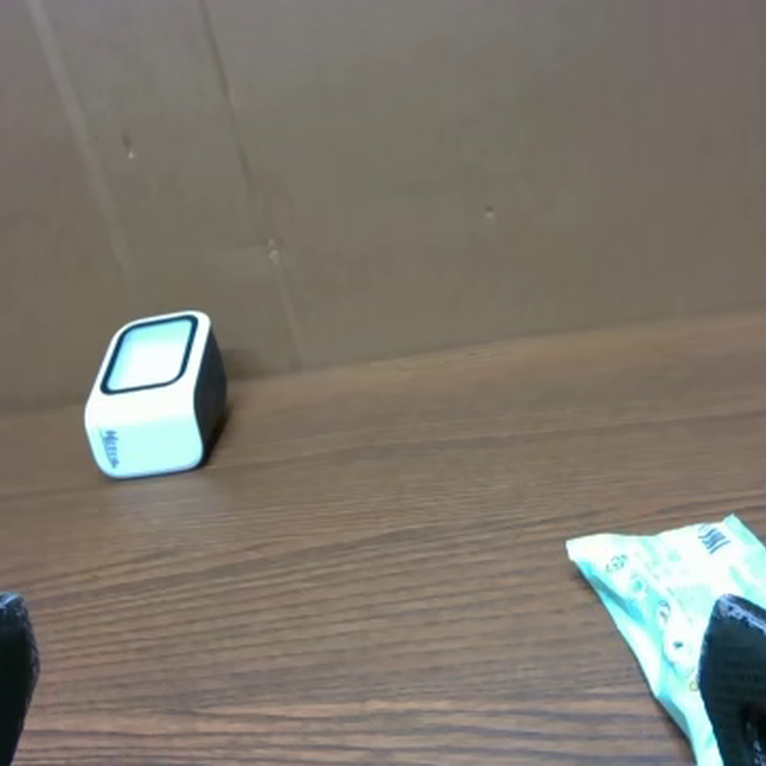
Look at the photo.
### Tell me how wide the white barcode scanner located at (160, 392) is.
Somewhere near 11.0 centimeters.

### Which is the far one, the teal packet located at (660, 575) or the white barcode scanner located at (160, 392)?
The more distant is the white barcode scanner.

